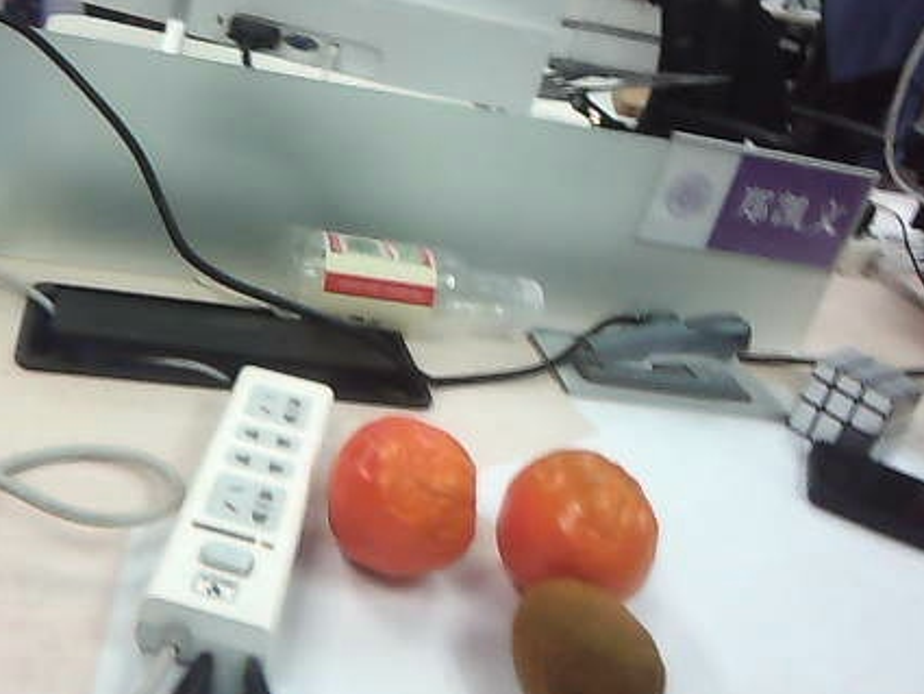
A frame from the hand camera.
[request] For the plastic bottle seen at 418,290, is its width over 11 centimeters? (yes/no)
[reply] No.
[request] Tell me the distance from the viewpoint to the plastic bottle seen at 418,290. (in centimeters) Just the number.
[reply] 68.9
[request] How far apart are the white power strip seen at 214,599 and the plastic bottle seen at 418,290 in real space, point to point? (in centimeters) Just the number.
[reply] 33.7
